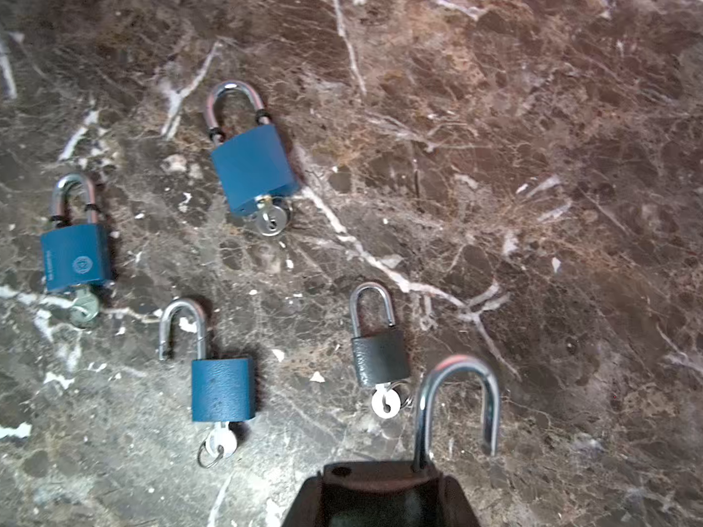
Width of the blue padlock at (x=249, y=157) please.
1.7 inches
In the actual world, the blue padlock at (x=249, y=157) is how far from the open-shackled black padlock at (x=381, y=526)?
7.7 inches
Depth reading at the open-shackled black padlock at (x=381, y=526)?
3.3 inches
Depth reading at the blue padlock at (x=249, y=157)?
8.0 inches
